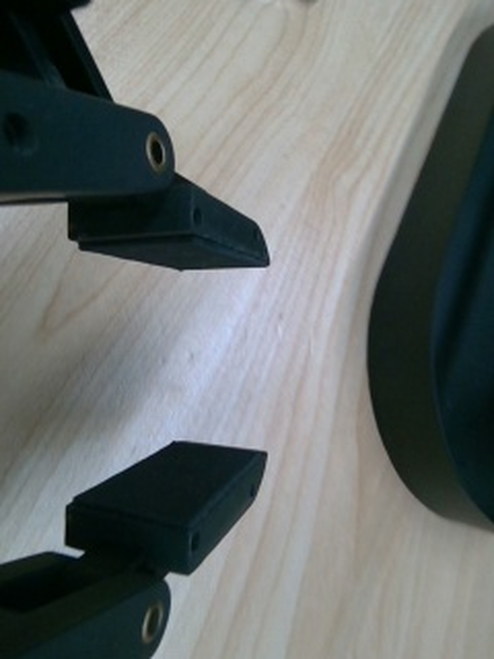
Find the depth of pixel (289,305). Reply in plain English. 16.0 cm from the camera.
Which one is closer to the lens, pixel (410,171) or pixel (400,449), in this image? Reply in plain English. Closer: pixel (400,449)
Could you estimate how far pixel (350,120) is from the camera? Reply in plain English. About 18.4 cm.
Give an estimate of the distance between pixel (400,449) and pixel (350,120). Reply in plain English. Roughly 13.5 cm in a straight line.
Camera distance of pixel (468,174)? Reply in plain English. Roughly 17.7 cm.
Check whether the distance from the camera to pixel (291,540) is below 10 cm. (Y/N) N
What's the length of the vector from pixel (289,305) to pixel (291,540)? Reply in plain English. The distance is about 8.1 cm.
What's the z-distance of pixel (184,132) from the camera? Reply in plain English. Roughly 14.3 cm from the viewpoint.
